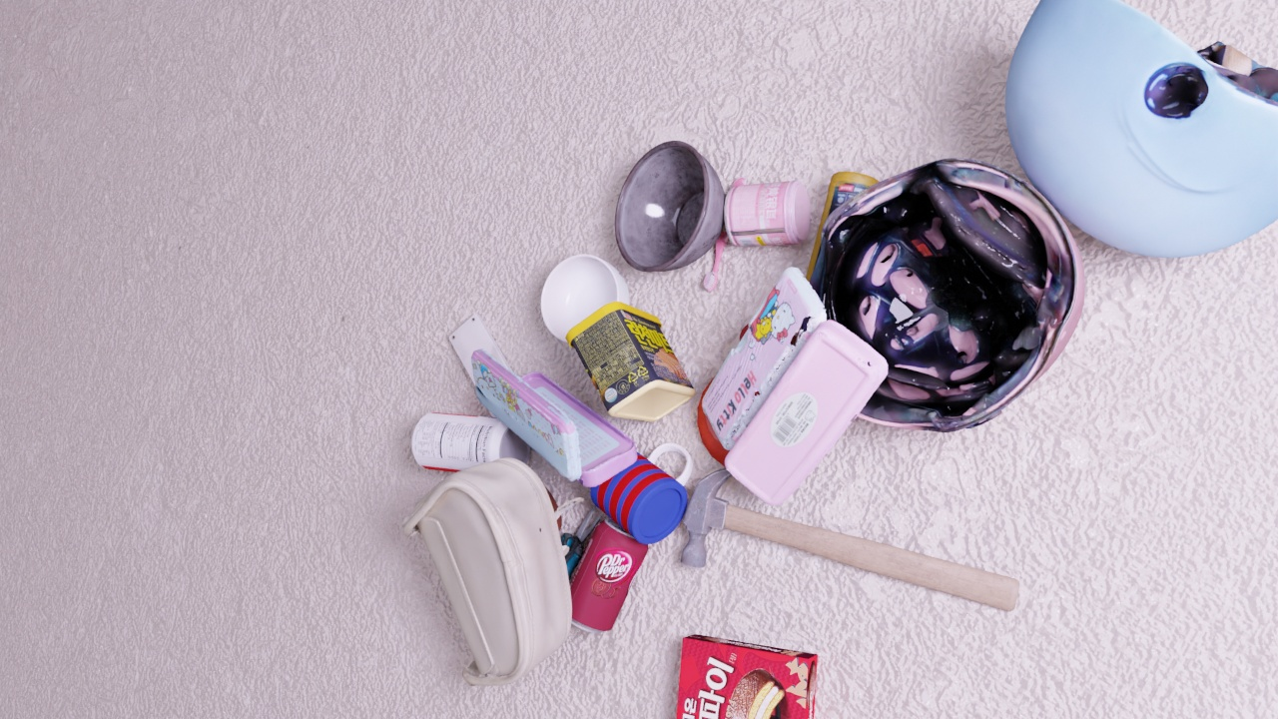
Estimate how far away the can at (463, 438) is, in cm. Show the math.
Edge pixels: (411, 440), (530, 449)
Real size parallel to the image plane ≈ 14.4 cm
Size in pixels = √((530 − 411)² + (449 − 440)²) = 119 px
Focal length ≈ 920 px
Depth = focal length × real size ÷ size in pixels = 920 × 14.4 ÷ 119 = 111.3 cm
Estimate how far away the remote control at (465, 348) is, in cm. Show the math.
Edge pixels: (476, 315), (505, 367)
Real size parallel to the image plane ≈ 7.5 cm
Size in pixels = √((505 − 476)² + (367 − 315)²) = 60 px
Depth = focal length × real size ÷ size in pixels = 920 × 7.5 ÷ 60 = 115.0 cm
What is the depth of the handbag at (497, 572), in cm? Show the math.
Edge pixels: (458, 471), (537, 664)
Real size parallel to the image plane ≈ 22.2 cm
Size in pixels = √((537 − 458)² + (664 − 471)²) = 209 px
Depth = focal length × real size ÷ size in pixels = 920 × 22.2 ÷ 209 = 97.7 cm
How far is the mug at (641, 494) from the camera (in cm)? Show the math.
Edge pixels: (605, 515), (691, 457)
Real size parallel to the image plane ≈ 11.1 cm
Size in pixels = √((691 − 605)² + (515 − 457)²) = 104 px
Depth = focal length × real size ÷ size in pixels = 920 × 11.1 ÷ 104 = 98.2 cm
